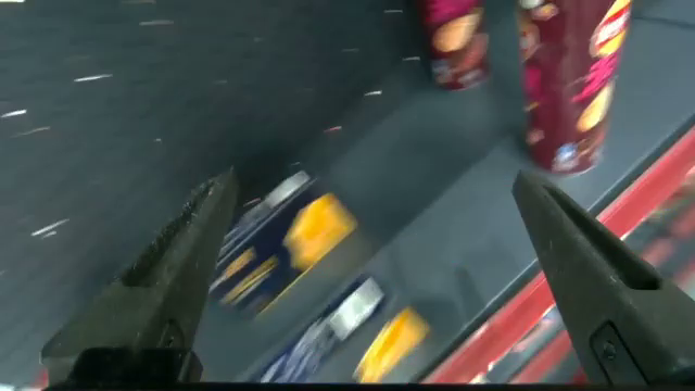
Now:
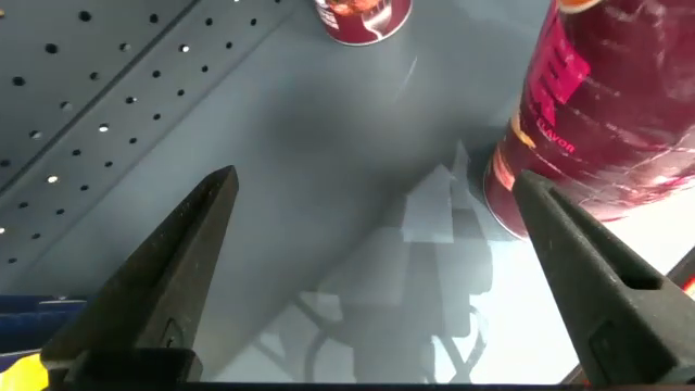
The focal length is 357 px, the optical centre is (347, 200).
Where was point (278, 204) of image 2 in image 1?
[418, 170]
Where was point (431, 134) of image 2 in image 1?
[496, 133]
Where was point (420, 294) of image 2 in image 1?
[494, 198]
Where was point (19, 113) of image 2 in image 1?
[312, 127]
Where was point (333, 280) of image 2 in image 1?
[449, 198]
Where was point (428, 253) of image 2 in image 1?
[497, 181]
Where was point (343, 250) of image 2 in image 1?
[453, 185]
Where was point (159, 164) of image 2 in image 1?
[352, 160]
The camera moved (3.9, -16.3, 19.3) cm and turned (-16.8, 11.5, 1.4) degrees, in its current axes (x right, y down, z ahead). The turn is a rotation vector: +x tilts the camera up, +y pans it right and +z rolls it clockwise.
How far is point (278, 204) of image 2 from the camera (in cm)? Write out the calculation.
In image 1: (418, 170)
Lens distortion: small
With the camera's turn undone = (418, 170) rotated by (16.8, -11.5, -1.4) degrees = (345, 59)
Shift in y = 59 − 204 = -145 px
Pixels from centre = 59 − 200 = -141 px
Depth = (focal length × move down − pixels from centre × move ahead) ÷ shift = (357 × (-16.3) − (-141) × 19.3) ÷ (-145) = (-5819.1 − (-2721.3)) ÷ (-145) = -3097.8 ÷ (-145) = 21.4 cm
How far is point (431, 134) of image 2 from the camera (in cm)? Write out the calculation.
In image 1: (496, 133)
Lens distortion: small
With the camera's turn undone = (496, 133) rotated by (16.8, -11.5, -1.4) degrees = (425, 20)
Shift in y = 20 − 134 = -114 px
Pixels from centre = 20 − 200 = -180 px
Depth = (focal length × move down − pixels from centre × move ahead) ÷ shift = (357 × (-16.3) − (-180) × 19.3) ÷ (-114) = (-5819.1 − (-3474)) ÷ (-114) = -2345.1 ÷ (-114) = 20.6 cm
